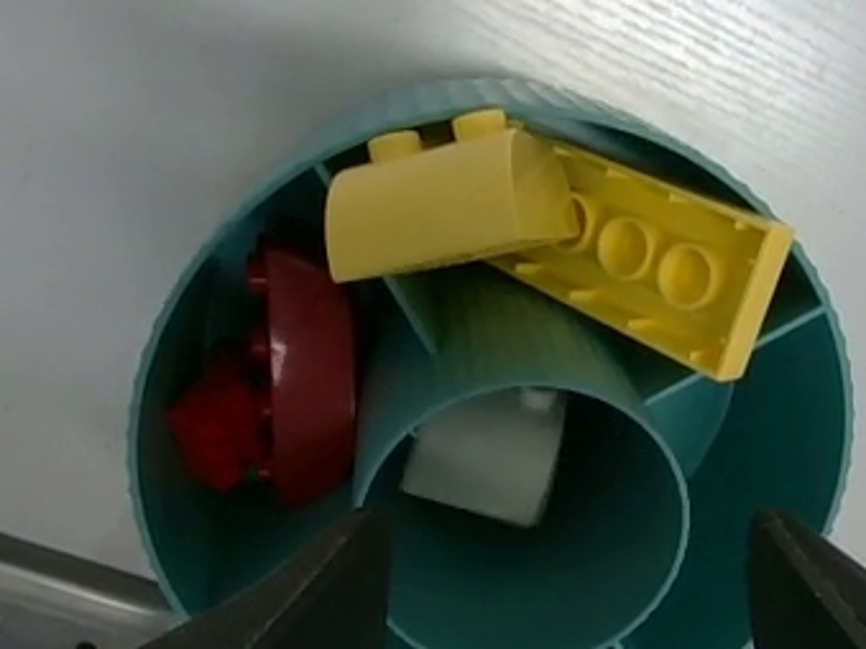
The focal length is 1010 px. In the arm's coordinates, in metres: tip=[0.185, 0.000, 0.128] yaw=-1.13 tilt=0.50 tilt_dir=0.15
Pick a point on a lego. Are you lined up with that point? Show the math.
Lego: at (417, 210)
Going straight down, the gripper lands at: (524, 381)
Offset right in the image ≈ -0.018 m
Offset up in the image ≈ 0.041 m
Image right, in the arm's axes = (cos(yaw), sin(yaw)) = (cos(-1.13), sin(-1.13)) = (0.427, -0.904)
Image up, in the arm's axes = (-sin(yaw), cos(yaw)) = (0.904, 0.427)
Move = offset right × image right + offset up × image up = -0.018 × (0.427, -0.904) + 0.041 × (0.904, 0.427) = (0.029, 0.034) m
Goal = tip + move = (0.185, 0.000) + (0.029, 0.034) = (0.214, 0.034) m
Length of the move = √(0.029² + 0.034²) = 0.045 m
Lined up (within 0.02 m)? 0.045 ≥ 0.02, so no
